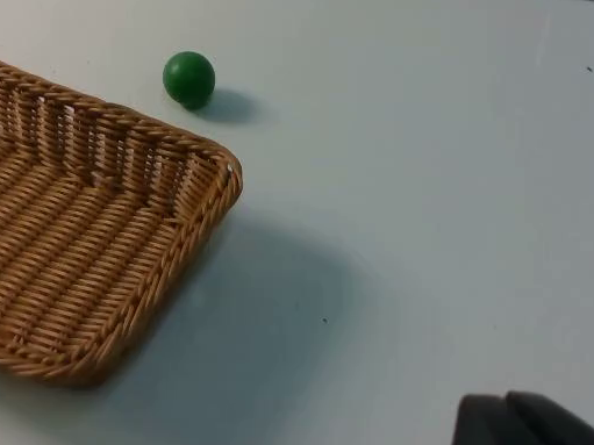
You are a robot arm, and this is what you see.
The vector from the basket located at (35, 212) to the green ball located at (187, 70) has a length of 168 millimeters.
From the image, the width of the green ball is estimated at 42 millimeters.
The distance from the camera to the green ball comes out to 568 millimeters.
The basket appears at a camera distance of 508 millimeters.
